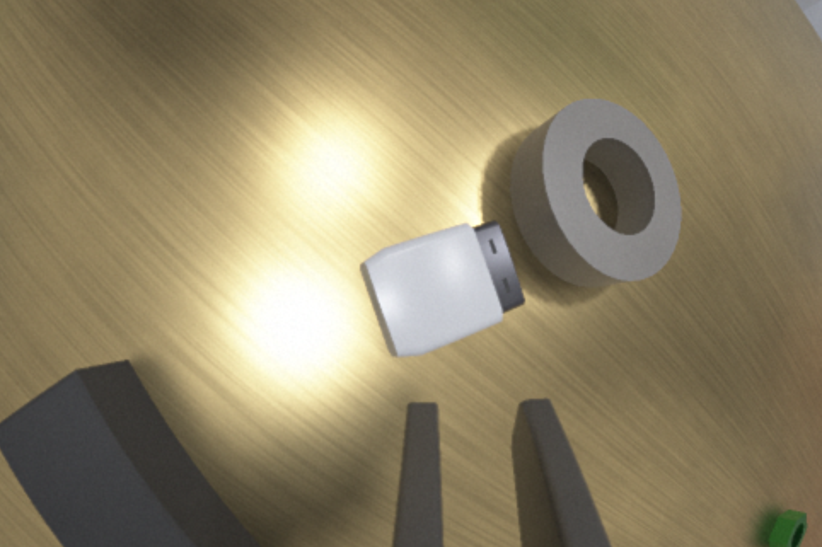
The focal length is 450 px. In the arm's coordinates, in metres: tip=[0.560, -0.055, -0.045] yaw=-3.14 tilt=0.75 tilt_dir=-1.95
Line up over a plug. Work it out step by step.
Plug: pixel (440, 287)
Spot straight below the gripper: (420, 399)
Error right in the image ~ 0.002 m
Error up in the image ~ 0.030 m
Image right, in the arm's axes = (cos(yaw), sin(yaw)) = (cos(-3.14), sin(-3.14)) = (-1.000, -0.002)
Image up, in the arm's axes = (-sin(yaw), cos(yaw)) = (0.002, -1.000)
Move = error right * image right + error up * image up = 0.002 * (-1.000, -0.002) + 0.030 * (0.002, -1.000) = (-0.002, -0.030) m
Goal = tip + move = (0.560, -0.055) + (-0.002, -0.030) = (0.558, -0.085) m
Distance to move = sqrt((-0.002)**2 + (-0.030)**2) = 0.030 m
Already lined up (within 0.02 m)? 0.030 >= 0.02, so no
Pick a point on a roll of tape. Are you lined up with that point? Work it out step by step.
Roll of tape: pixel (565, 207)
Spot straight below the gripper: (420, 399)
Error right in the image ~ 0.036 m
Error up in the image ~ 0.052 m
Image right, in the arm's axes = (cos(yaw), sin(yaw)) = (cos(-3.14), sin(-3.14)) = (-1.000, -0.002)
Image up, in the arm's axes = (-sin(yaw), cos(yaw)) = (0.002, -1.000)
Move = error right * image right + error up * image up = 0.036 * (-1.000, -0.002) + 0.052 * (0.002, -1.000) = (-0.036, -0.052) m
Goal = tip + move = (0.560, -0.055) + (-0.036, -0.052) = (0.524, -0.107) m
Distance to move = sqrt((-0.036)**2 + (-0.052)**2) = 0.063 m
Lined up (within 0.02 m)? 0.063 >= 0.02, so no
